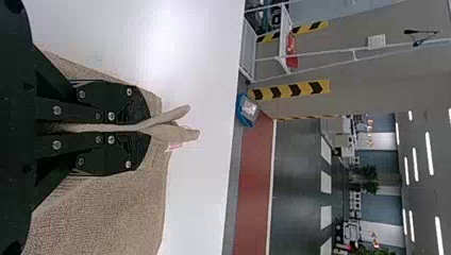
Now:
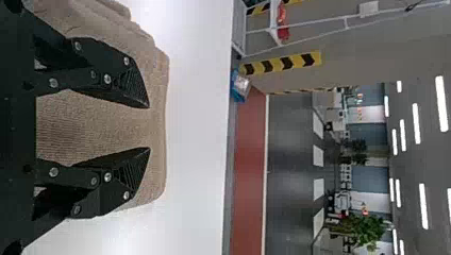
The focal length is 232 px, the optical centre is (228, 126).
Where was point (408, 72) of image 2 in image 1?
[415, 104]
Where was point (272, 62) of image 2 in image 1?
[281, 88]
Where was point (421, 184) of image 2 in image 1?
[436, 217]
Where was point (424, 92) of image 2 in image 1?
[437, 121]
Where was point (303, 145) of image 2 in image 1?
[311, 171]
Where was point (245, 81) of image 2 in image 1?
[253, 106]
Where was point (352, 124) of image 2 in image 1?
[362, 151]
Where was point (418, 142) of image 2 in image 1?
[432, 173]
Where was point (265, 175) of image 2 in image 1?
[270, 203]
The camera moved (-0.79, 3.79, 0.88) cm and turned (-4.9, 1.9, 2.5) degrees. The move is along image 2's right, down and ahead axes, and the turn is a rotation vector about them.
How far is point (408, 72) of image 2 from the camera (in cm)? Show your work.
In image 1: (415, 104)
Lens distortion: small
Without the rotation = (415, 104) rotated by (4.9, -1.9, -2.5) degrees = (403, 77)
Shift in x = 403 − 408 = -5 px, too small to triangulate
Depth by eye ≈ 210.6 cm
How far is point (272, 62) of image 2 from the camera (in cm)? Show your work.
In image 1: (281, 88)
Lens distortion: small
Without the rotation = (281, 88) rotated by (4.9, -1.9, -2.5) degrees = (272, 65)
Shift in y = 65 − 62 = 3 px, too small to triangulate
Depth by eye ≈ 217.5 cm
